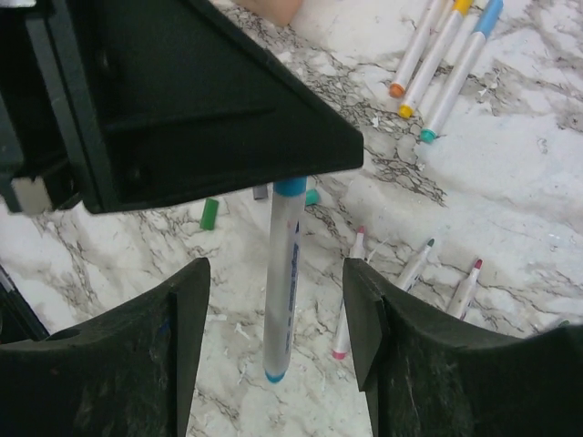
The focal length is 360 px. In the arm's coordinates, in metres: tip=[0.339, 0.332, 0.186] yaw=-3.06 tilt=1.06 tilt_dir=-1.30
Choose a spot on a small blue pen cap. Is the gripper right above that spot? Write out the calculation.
Small blue pen cap: pixel (488, 15)
Going straight down, the gripper lands at: (346, 268)
Error right in the image ≈ 0.123 m
Error up in the image ≈ 0.195 m
Image right, in the arm's axes = (cos(yaw), sin(yaw)) = (cos(-3.06), sin(-3.06)) = (-0.997, -0.082)
Image up, in the arm's axes = (-sin(yaw), cos(yaw)) = (0.082, -0.997)
Move = error right × image right + error up × image up = 0.123 × (-0.997, -0.082) + 0.195 × (0.082, -0.997) = (-0.107, -0.205) m
Goal = tip + move = (0.339, 0.332) + (-0.107, -0.205) = (0.232, 0.127) m
Distance to move = √((-0.107)² + (-0.205)²) = 0.231 m
Lined up (within 0.02 m)? 0.231 ≥ 0.02, so no
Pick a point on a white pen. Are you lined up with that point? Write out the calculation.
White pen: pixel (428, 68)
Going straight down, the gripper lands at: (346, 268)
Error right in the image ≈ 0.076 m
Error up in the image ≈ 0.160 m
Image right, in the arm's axes = (cos(yaw), sin(yaw)) = (cos(-3.06), sin(-3.06)) = (-0.997, -0.082)
Image up, in the arm's axes = (-sin(yaw), cos(yaw)) = (0.082, -0.997)
Move = error right × image right + error up × image up = 0.076 × (-0.997, -0.082) + 0.160 × (0.082, -0.997) = (-0.063, -0.166) m
Goal = tip + move = (0.339, 0.332) + (-0.063, -0.166) = (0.276, 0.166) m
Distance to move = √((-0.063)² + (-0.166)²) = 0.178 m
Lined up (within 0.02 m)? 0.178 ≥ 0.02, so no
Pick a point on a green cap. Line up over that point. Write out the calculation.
Green cap: pixel (207, 223)
Going straight down, the gripper lands at: (346, 268)
Error right in the image ≈ -0.132 m
Error up in the image ≈ 0.045 m
Image right, in the arm's axes = (cos(yaw), sin(yaw)) = (cos(-3.06), sin(-3.06)) = (-0.997, -0.082)
Image up, in the arm's axes = (-sin(yaw), cos(yaw)) = (0.082, -0.997)
Move = error right × image right + error up × image up = -0.132 × (-0.997, -0.082) + 0.045 × (0.082, -0.997) = (0.135, -0.034) m
Goal = tip + move = (0.339, 0.332) + (0.135, -0.034) = (0.474, 0.298) m
Distance to move = √(0.135² + (-0.034)²) = 0.139 m
Lined up to begin with (within 0.02 m)? 0.139 ≥ 0.02, so no
